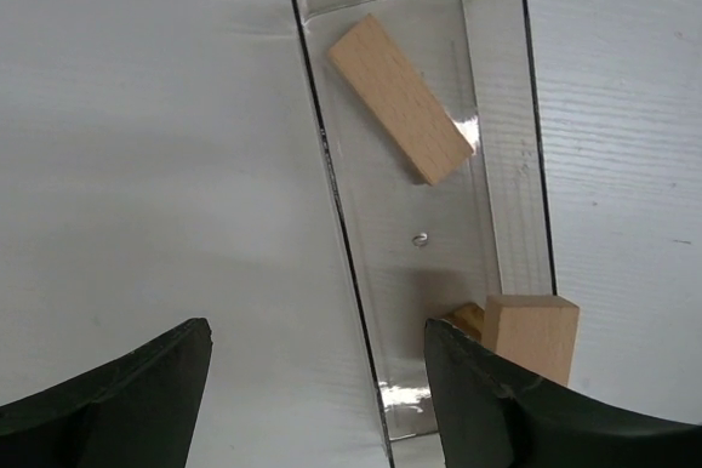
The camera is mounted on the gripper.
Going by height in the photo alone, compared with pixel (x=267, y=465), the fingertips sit higher.
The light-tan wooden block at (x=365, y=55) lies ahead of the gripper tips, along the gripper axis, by 12.6 centimeters.
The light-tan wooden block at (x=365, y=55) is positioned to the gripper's right.
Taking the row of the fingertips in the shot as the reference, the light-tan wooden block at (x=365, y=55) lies above it.
